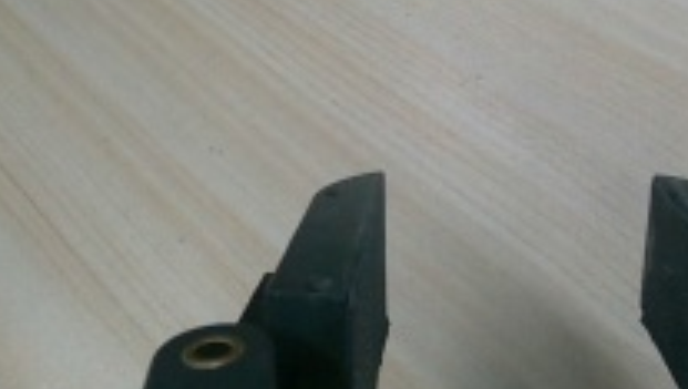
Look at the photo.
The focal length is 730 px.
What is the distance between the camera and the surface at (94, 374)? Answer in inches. About 5.8 in
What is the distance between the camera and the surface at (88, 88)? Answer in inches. About 7.3 in
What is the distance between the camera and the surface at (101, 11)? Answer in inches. About 7.7 in
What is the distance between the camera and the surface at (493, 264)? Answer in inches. About 5.3 in
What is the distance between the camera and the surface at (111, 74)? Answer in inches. About 7.3 in
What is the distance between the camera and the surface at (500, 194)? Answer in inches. About 5.5 in
